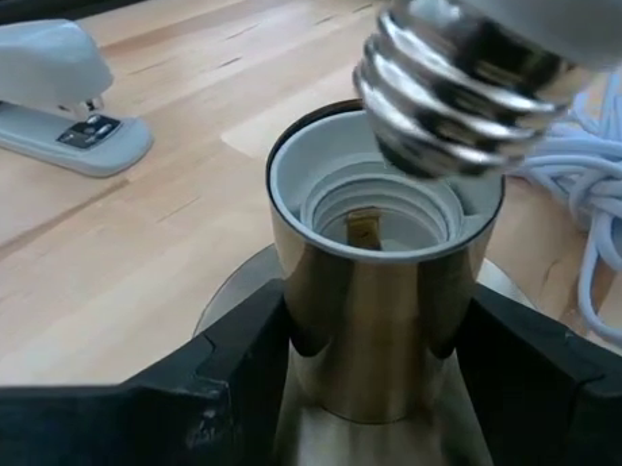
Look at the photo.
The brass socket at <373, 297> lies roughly 3.9 cm from the fingertips.
